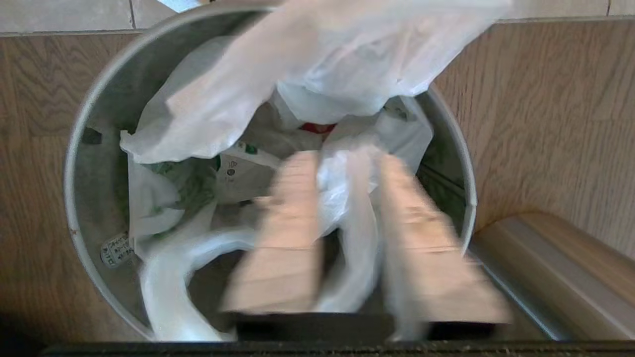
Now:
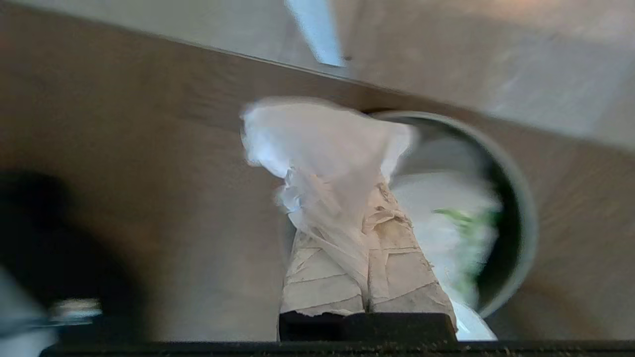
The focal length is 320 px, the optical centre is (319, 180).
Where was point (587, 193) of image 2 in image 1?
[543, 88]
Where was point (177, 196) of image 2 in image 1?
[66, 232]
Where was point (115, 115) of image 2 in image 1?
out of view
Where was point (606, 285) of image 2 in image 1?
[586, 185]
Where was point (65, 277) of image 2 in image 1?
out of view
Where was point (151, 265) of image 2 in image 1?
[69, 321]
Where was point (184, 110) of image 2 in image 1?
[31, 125]
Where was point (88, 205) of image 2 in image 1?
out of view
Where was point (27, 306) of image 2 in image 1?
out of view
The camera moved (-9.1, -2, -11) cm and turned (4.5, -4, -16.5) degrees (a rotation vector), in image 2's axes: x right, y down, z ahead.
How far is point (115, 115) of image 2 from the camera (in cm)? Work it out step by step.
Match in image 1: out of view, so can't triangulate
Depth by eye ≈ 60.5 cm
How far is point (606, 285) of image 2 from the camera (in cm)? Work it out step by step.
Match in image 1: (586, 185)
Lens distortion: small
Without the rotation = (586, 185) rotated by (-4.5, 4, 16.5) degrees = (613, 296)
Shift in y = 296 − 285 = 11 px
Pixels from centre = 296 − 180 = 116 px
Depth = (focal length × move down − pixels from centre × move ahead) ÷ shift = (320 × (-2) − 116 × (-11)) ÷ 11 = (-640 − (-1276)) ÷ 11 = 636 ÷ 11 = 57.8 cm
